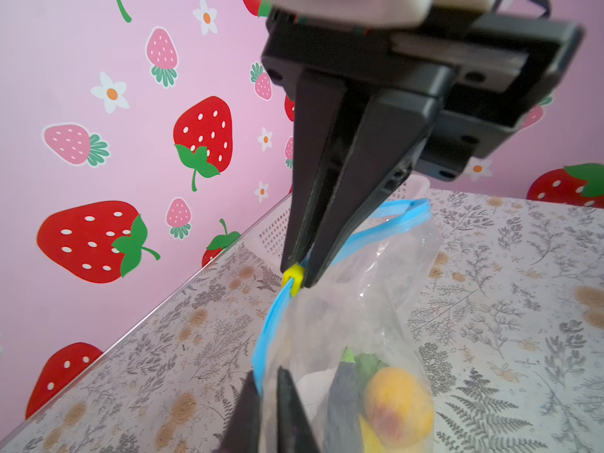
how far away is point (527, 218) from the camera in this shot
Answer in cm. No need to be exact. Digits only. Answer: 59
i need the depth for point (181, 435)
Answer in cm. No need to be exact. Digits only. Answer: 36
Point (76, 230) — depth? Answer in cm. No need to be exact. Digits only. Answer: 44
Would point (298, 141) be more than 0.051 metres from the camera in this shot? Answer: Yep.
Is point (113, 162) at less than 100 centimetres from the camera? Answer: Yep.
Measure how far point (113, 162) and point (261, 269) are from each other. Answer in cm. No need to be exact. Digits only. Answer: 38
